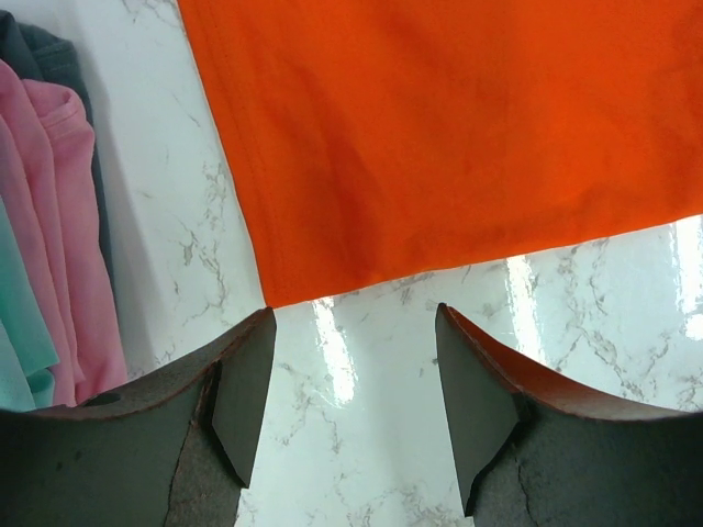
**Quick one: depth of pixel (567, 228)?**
23.1 cm.

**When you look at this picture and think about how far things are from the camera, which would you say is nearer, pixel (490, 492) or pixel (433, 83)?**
Pixel (490, 492).

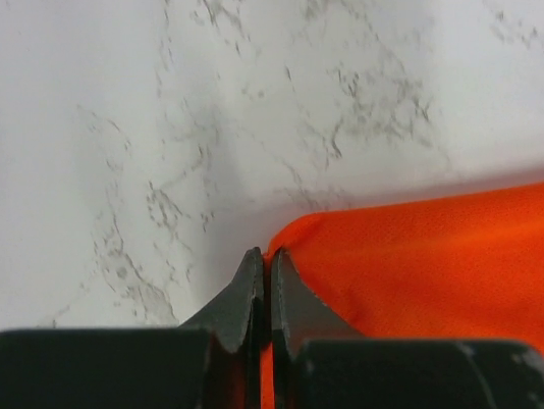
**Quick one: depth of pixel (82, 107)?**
15.4 cm.

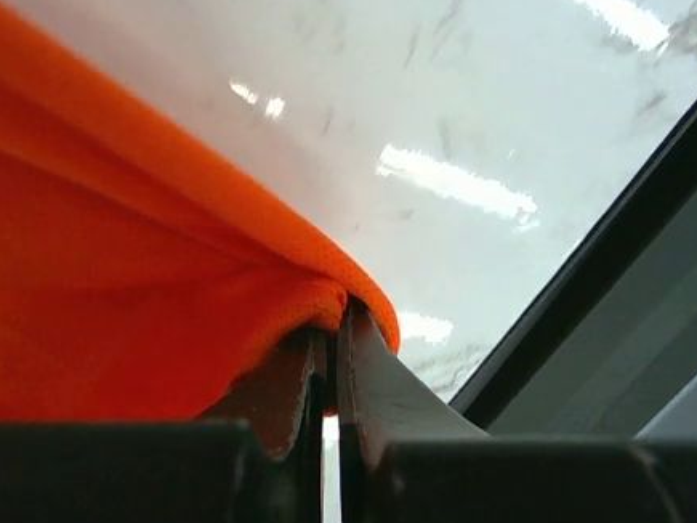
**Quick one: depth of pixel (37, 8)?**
10.7 cm.

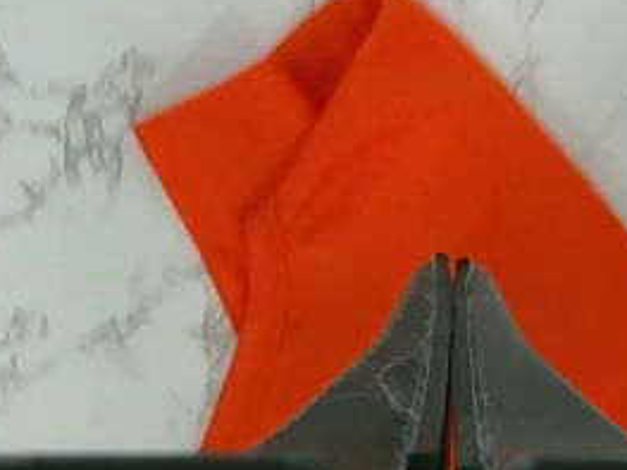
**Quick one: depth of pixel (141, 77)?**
33.6 cm.

